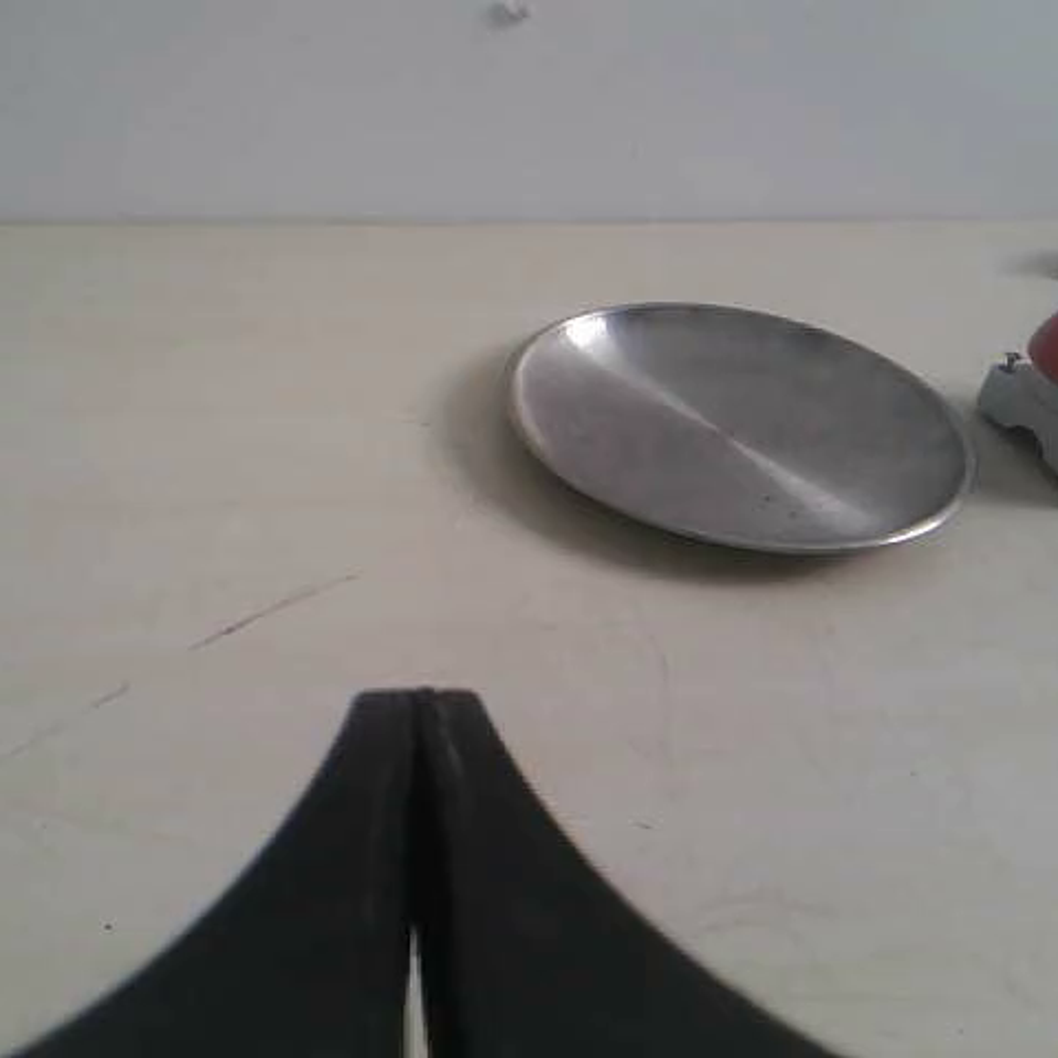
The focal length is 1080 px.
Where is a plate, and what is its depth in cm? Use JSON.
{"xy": [737, 424], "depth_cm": 49.5}
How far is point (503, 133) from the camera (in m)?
0.646
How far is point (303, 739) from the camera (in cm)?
33.4
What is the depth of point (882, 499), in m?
0.442
